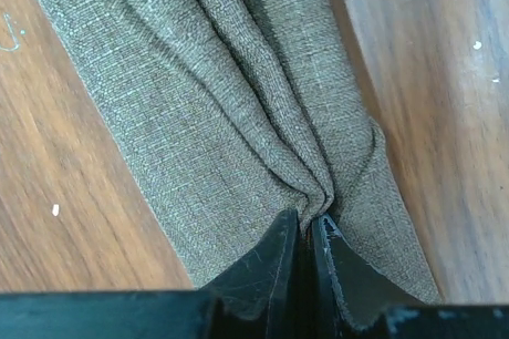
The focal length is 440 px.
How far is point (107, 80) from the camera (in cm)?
14.3
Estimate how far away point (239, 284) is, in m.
0.09
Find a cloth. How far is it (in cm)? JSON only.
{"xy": [195, 27], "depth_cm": 13.1}
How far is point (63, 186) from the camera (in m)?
0.18
